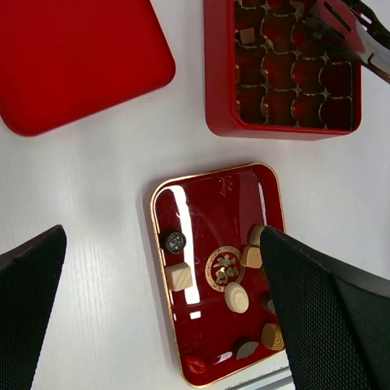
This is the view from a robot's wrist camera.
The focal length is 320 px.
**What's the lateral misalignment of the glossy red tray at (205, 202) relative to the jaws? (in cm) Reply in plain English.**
The left-right offset of the glossy red tray at (205, 202) with respect to the end effector is 4.7 cm right.

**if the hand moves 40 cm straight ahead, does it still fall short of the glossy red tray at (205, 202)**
no

